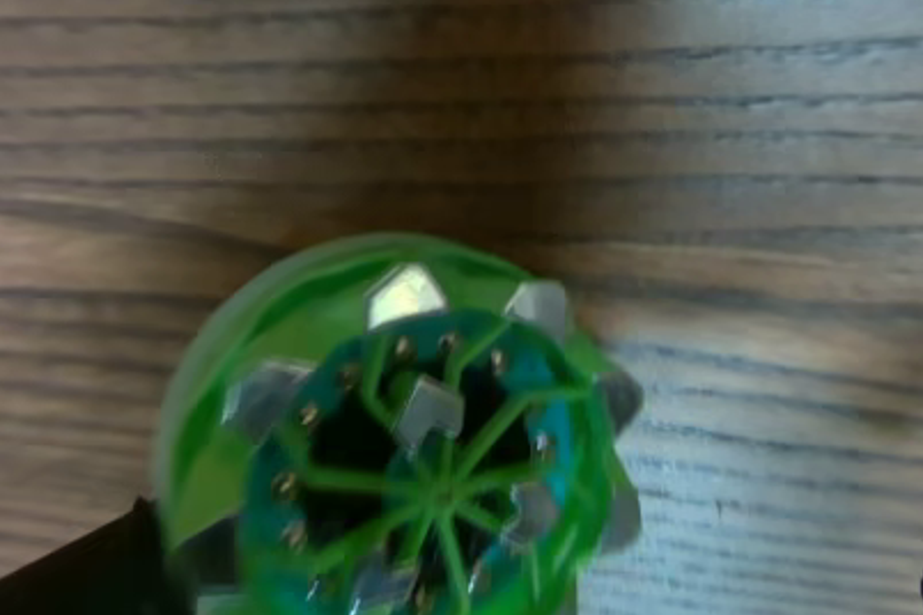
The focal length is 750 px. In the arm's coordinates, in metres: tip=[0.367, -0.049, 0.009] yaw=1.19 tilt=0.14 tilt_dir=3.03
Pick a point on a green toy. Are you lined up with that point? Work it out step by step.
Green toy: at (398, 496)
Where the gripper would land: (560, 536)
Offset right in the picture ≈ -0.017 m
Offset up in the picture ≈ 0.015 m
Picture right, in the arm's axes = (cos(yaw), sin(yaw)) = (cos(1.19), sin(1.19)) = (0.372, 0.928)
Picture up, in the arm's axes = (-sin(yaw), cos(yaw)) = (-0.928, 0.372)
Move = offset right * picture right + offset up * picture up = -0.017 * (0.372, 0.928) + 0.015 * (-0.928, 0.372) = (-0.020, -0.010) m
Target = tip + move = (0.367, -0.049) + (-0.020, -0.010) = (0.347, -0.059) m
Distance to move = sqrt((-0.020)^2 + (-0.010)^2) = 0.022 m
Lined up (within 0.02 m)? 0.022 >= 0.02, so no
